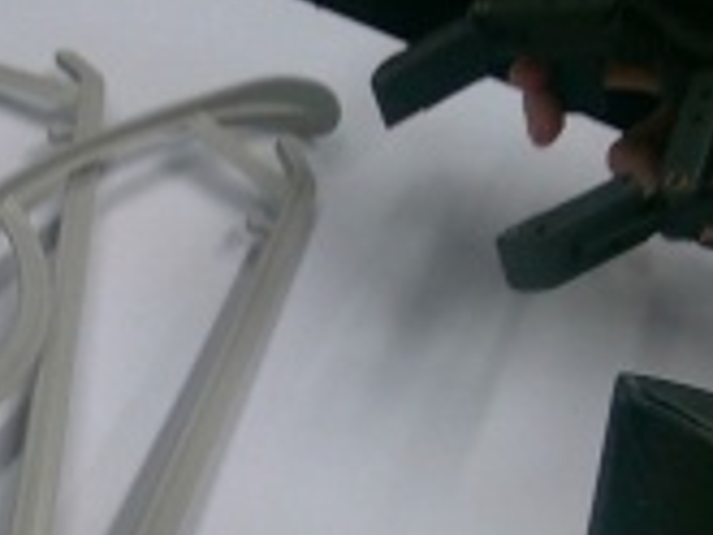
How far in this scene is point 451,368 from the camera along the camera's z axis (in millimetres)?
344

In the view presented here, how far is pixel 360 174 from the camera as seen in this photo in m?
0.420

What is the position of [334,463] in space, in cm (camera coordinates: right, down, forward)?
(-0.7, 6.0, 29.0)

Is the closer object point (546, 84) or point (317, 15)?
point (546, 84)

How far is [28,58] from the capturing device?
0.403m

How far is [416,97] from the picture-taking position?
0.364m

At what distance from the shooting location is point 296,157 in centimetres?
40.3

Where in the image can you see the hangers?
(92, 494)

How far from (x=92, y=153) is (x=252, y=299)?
8.2cm

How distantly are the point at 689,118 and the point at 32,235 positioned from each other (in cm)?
20.1

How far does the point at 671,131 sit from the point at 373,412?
0.121 meters

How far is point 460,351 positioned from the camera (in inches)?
13.89

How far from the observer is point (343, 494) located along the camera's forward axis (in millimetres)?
282

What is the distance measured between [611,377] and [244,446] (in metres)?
0.155

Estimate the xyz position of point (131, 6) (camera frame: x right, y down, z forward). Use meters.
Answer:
(-0.111, -0.129, 0.464)

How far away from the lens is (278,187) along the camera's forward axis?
1.269 ft

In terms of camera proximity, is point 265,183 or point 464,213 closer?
point 265,183

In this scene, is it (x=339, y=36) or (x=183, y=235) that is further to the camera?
(x=339, y=36)
